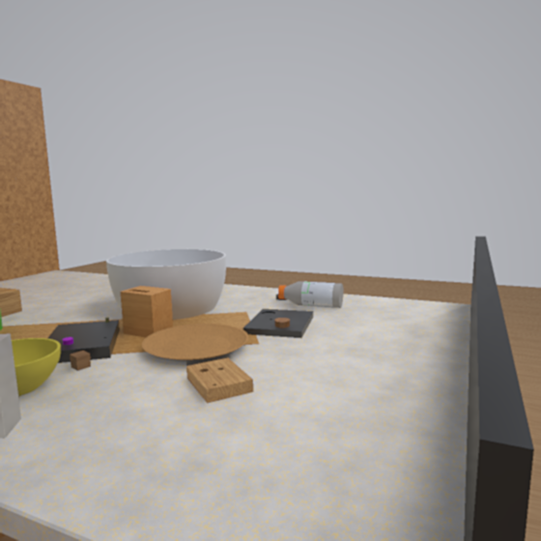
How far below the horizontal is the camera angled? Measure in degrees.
10°
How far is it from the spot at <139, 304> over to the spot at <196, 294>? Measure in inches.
5.2 inches
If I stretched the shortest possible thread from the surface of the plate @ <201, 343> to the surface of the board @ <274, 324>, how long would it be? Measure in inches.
0.4 inches
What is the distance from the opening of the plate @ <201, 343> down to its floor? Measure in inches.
0.5 inches
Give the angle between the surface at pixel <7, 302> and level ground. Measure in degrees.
90°
